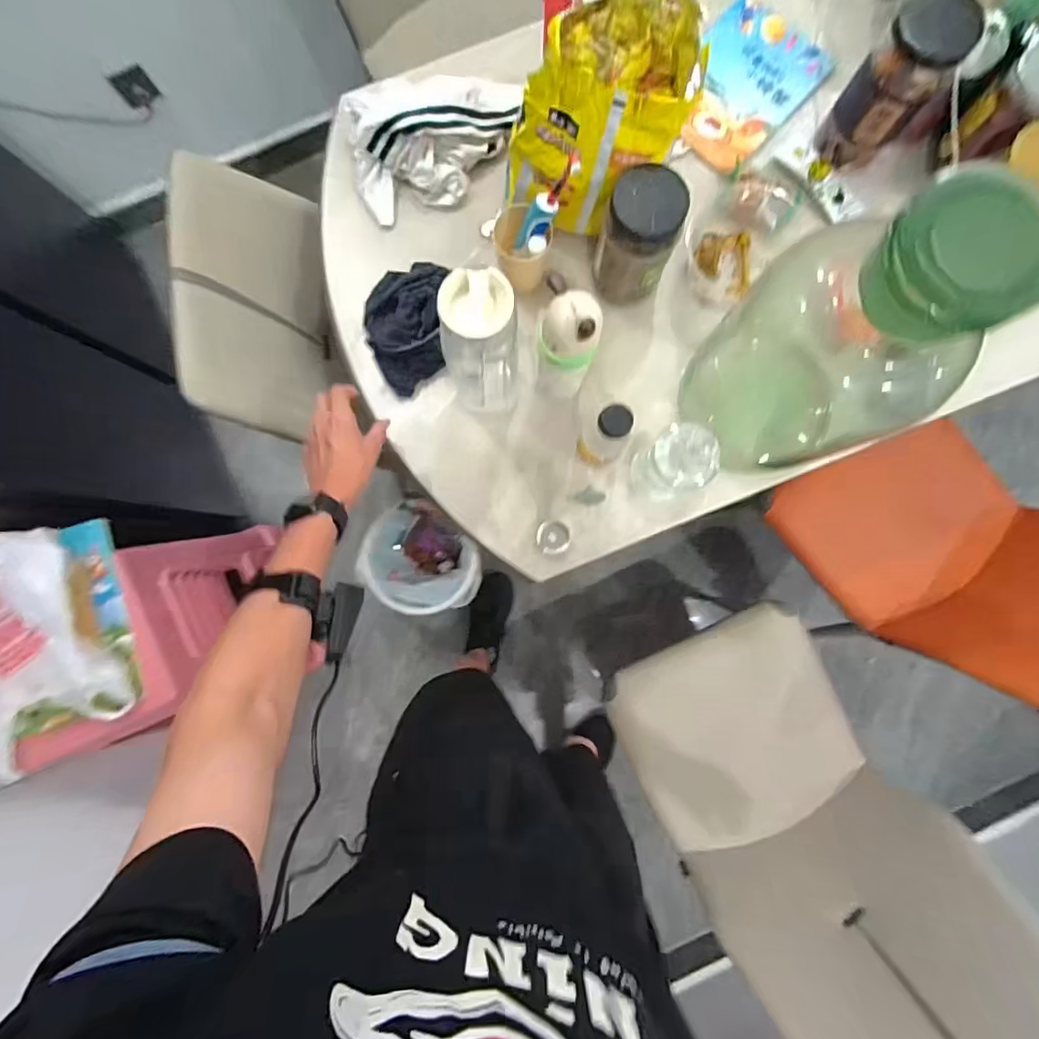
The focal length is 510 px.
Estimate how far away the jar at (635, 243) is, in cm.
66.4
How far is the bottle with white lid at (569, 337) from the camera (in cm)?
62.6
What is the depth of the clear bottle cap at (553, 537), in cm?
70.9
